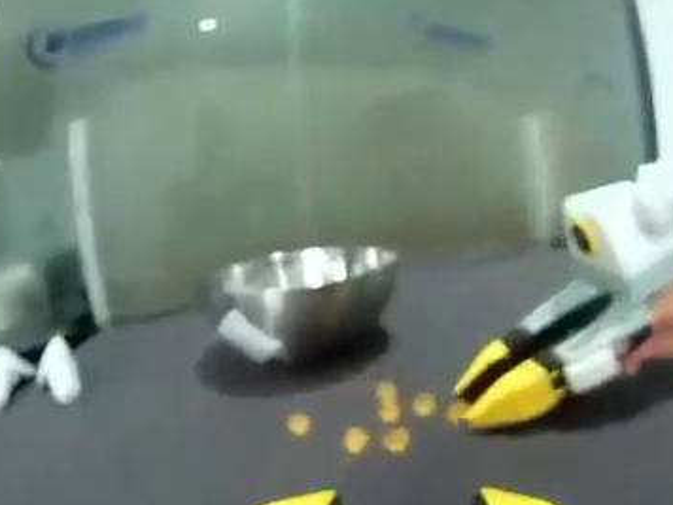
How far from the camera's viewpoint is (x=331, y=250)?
0.490 m

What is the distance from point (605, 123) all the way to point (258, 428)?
128.7 centimetres

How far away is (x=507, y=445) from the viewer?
0.680ft

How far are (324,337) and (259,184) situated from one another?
46.4 cm

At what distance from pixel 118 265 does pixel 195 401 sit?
451 mm

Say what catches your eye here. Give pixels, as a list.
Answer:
- dark table [76,487]

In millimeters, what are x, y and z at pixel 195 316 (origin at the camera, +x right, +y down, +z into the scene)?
(-228, 96, 609)

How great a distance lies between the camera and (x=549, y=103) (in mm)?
928

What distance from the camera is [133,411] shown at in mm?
315

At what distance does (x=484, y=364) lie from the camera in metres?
0.257

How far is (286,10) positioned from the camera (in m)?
0.695

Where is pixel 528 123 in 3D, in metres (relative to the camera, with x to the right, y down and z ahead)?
(0.475, -0.346, 0.911)

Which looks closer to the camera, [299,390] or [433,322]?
[299,390]

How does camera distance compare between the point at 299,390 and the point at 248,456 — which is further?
the point at 299,390

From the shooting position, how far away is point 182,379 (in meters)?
0.377

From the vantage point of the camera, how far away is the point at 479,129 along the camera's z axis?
0.868m

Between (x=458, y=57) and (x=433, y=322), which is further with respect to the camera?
(x=458, y=57)

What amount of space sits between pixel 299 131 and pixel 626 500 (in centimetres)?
74.0
